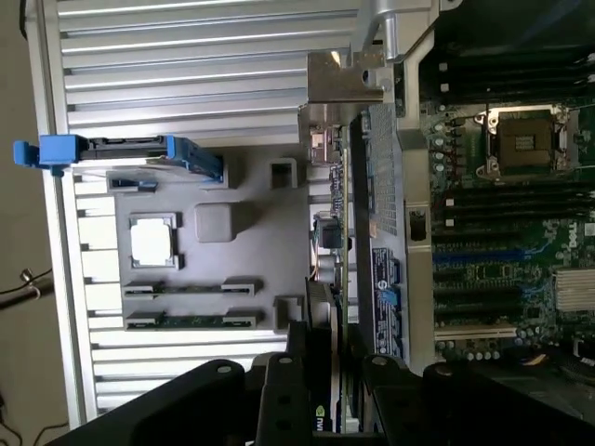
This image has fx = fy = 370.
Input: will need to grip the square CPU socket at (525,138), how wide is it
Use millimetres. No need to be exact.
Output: 53 mm
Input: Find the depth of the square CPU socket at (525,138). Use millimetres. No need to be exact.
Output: 376 mm
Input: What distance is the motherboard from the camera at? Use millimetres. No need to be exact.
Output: 378 mm
